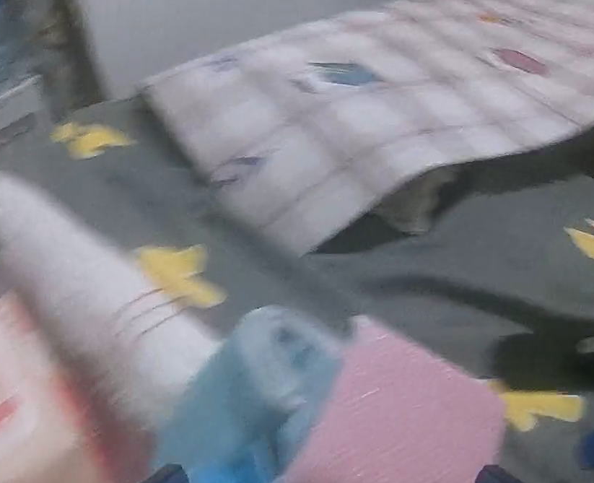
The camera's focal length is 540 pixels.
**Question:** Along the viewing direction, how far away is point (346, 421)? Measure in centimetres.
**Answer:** about 19.0 cm

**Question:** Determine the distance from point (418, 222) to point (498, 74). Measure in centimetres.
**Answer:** about 22.0 cm

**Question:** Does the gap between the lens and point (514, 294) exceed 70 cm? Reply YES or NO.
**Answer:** NO

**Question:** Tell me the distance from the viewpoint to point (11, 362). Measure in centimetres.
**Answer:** about 29.8 cm

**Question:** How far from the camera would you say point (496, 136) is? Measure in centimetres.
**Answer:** about 39.7 cm

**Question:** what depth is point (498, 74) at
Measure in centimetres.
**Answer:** about 48.4 cm

